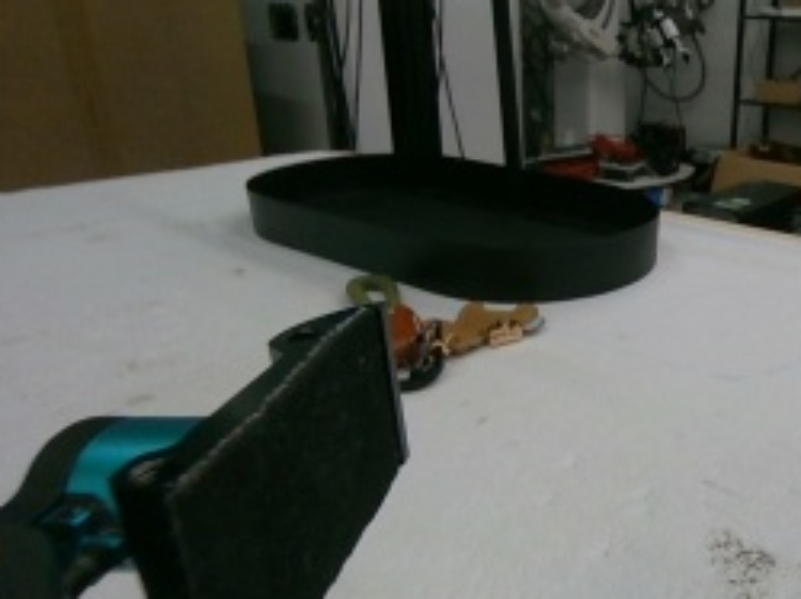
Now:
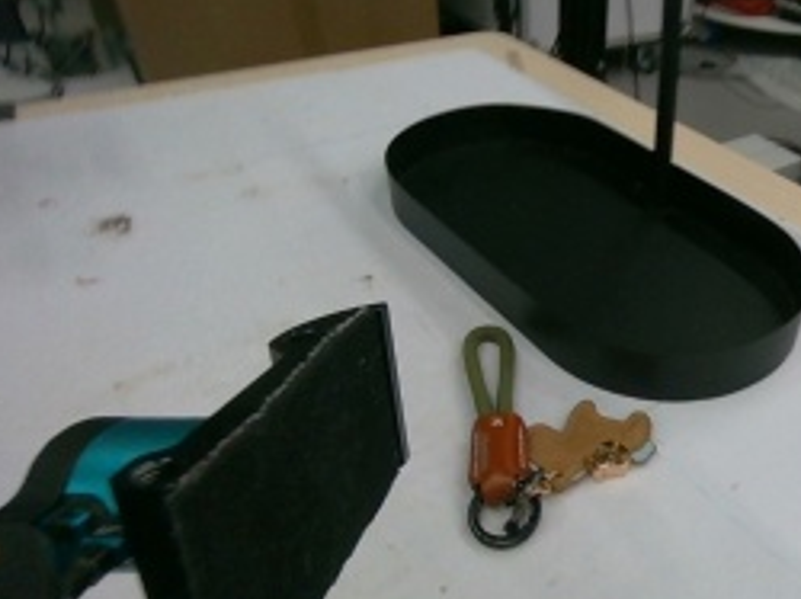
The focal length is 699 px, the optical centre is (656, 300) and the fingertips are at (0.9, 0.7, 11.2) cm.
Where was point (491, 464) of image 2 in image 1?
[393, 336]
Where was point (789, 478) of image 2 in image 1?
[669, 327]
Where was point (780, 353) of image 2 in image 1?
[643, 265]
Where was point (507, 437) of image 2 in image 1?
[401, 318]
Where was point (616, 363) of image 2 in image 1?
[497, 280]
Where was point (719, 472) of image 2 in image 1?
[606, 330]
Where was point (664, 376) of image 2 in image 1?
[544, 279]
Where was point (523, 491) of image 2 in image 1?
[423, 345]
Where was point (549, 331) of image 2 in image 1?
[430, 262]
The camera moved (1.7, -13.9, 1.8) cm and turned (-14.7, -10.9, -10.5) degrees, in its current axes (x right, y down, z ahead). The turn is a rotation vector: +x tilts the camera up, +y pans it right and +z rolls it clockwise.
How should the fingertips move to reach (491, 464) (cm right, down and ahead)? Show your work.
Match in image 1: (393, 336)
Lens distortion: small
With the camera's turn undone = (393, 336) rotated by (14.7, 10.9, 10.5) degrees = (545, 122)
Disparity in y = 122 − 464 = -342 px
Pixels from centre = 122 − 300 = -178 px
Depth = (focal length × move down − pixels from centre × move ahead) / disparity = (699 × (-13.9) − (-178) × 1.8) / (-342) = (-9716.1 − (-320.4)) / (-342) = -9395.7 / (-342) = 27.5 cm
Right of the camera = (x − centre x) × depth / focal length = (491 − 656) × 27.5 / 699 = -6.5 cm
Down from the camera = (y − centre y) × depth / focal length = (464 − 300) × 27.5 / 699 = 6.5 cm
From the fingertips = (right, down, depth) − fingertips = (-6.5, 6.5, 27.5) − (0.9, 0.7, 11.2) = (-7.4, 5.8, 16.3) cm
Would the fingertips close on that exact spot? no
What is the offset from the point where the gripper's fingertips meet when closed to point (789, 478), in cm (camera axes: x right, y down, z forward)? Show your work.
Match in image 1: (669, 327)
Lens distortion: small
With the camera's turn undone = (669, 327) rotated by (14.7, 10.9, 10.5) degrees = (818, 159)
Disparity in y = 159 − 478 = -319 px
Pixels from centre = 159 − 300 = -141 px
Depth = (focal length × move down − pixels from centre × move ahead) / disparity = (699 × (-13.9) − (-141) × 1.8) / (-319) = (-9716.1 − (-253.8)) / (-319) = -9462.3 / (-319) = 29.7 cm
Right of the camera = (x − centre x) × depth / focal length = (789 − 656) × 29.7 / 699 = 5.7 cm
Down from the camera = (y − centre y) × depth / focal length = (478 − 300) × 29.7 / 699 = 7.6 cm
From the fingertips = (right, down, depth) − fingertips = (5.7, 7.6, 29.7) − (0.9, 0.7, 11.2) = (4.8, 6.9, 18.5) cm
Would the fingertips close on that exact spot? no
